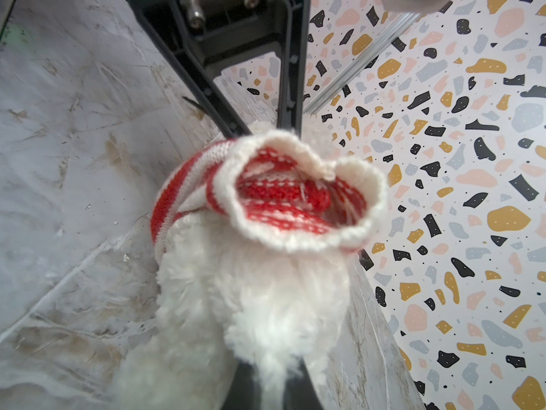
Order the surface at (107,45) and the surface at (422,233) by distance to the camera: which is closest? surface at (107,45)
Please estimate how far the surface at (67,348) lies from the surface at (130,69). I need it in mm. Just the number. 345
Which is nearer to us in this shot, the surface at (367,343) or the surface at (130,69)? surface at (130,69)
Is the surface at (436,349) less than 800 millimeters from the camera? yep
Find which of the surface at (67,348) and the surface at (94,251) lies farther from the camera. surface at (94,251)
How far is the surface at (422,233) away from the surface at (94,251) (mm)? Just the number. 687
